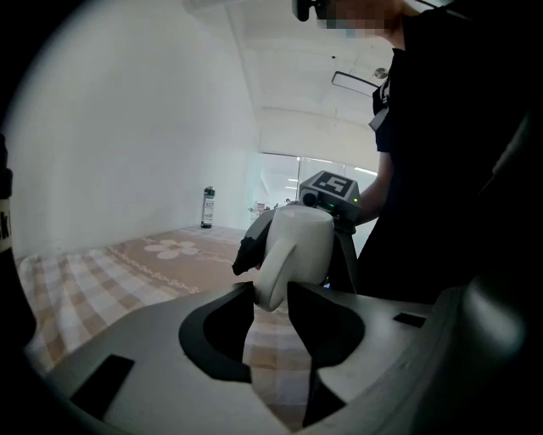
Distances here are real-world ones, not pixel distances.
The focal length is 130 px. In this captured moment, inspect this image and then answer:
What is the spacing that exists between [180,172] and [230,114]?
0.780m

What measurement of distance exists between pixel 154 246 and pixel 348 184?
0.543 metres

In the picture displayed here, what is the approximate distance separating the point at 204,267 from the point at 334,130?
2881 millimetres

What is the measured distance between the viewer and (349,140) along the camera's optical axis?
2.086m

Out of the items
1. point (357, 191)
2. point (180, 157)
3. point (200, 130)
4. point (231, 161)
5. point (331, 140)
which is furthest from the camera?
point (331, 140)

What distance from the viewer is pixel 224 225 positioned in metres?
1.203

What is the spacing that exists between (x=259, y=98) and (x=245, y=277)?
253.9 centimetres

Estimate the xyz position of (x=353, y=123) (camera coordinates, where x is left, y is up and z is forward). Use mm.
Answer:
(-1642, 1868, 1953)

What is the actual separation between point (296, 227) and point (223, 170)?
111.3cm

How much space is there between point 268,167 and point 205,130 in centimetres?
193.7

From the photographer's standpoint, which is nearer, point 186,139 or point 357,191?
point 357,191

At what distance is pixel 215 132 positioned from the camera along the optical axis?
79.2 cm

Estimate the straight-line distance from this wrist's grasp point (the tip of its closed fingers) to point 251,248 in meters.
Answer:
0.036

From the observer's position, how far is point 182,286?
7.90 inches

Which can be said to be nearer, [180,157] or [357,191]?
[357,191]

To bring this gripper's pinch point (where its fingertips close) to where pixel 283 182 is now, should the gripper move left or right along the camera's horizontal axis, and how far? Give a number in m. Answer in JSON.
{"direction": "right", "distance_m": 0.259}

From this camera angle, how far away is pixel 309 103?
1773 millimetres

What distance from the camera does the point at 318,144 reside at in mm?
2164

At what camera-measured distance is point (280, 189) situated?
8.797 feet

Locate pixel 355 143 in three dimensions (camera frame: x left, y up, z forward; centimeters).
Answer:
(-170.9, 149.2, 208.8)

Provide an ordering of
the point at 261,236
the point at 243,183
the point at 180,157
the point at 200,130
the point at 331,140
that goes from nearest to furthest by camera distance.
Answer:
the point at 261,236 → the point at 180,157 → the point at 200,130 → the point at 243,183 → the point at 331,140

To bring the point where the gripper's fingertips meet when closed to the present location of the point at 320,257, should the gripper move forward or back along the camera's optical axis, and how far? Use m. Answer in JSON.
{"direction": "back", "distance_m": 0.020}

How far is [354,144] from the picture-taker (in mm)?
2102

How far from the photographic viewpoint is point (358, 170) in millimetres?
2232

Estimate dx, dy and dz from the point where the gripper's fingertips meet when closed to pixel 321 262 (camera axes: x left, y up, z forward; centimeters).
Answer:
(-3.0, 1.8, -1.9)

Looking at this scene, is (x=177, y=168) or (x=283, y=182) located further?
(x=283, y=182)

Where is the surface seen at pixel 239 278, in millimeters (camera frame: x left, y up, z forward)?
(74, -145, 281)
